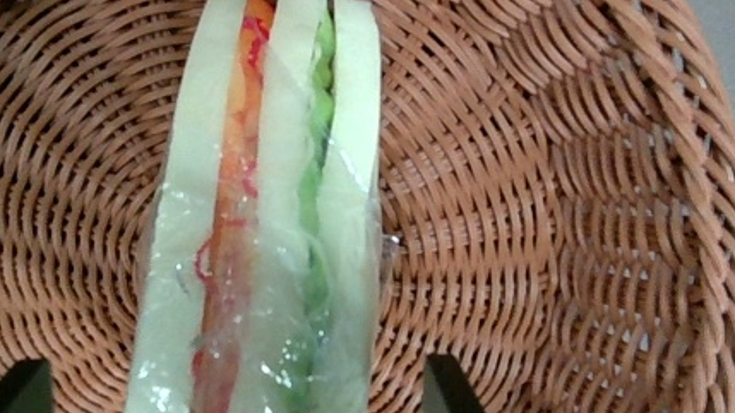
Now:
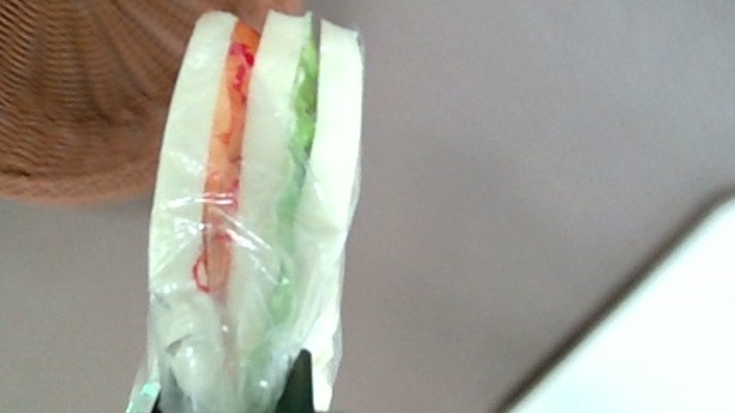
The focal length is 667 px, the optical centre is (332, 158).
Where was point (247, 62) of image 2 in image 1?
moved
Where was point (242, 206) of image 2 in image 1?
moved
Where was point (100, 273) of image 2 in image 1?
out of view
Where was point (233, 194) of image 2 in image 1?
moved
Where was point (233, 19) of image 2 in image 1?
moved
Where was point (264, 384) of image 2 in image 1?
moved
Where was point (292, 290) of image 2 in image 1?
moved
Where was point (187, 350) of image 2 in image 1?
moved
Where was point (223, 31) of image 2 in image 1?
moved
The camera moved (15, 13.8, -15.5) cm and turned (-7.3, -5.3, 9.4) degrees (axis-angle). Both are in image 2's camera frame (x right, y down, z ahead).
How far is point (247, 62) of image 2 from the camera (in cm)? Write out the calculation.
Match in image 1: it moved, so can't triangulate
Depth by eye ≈ 14.4 cm
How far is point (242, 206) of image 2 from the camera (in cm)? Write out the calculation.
Match in image 1: it moved, so can't triangulate
Depth by eye ≈ 13.1 cm
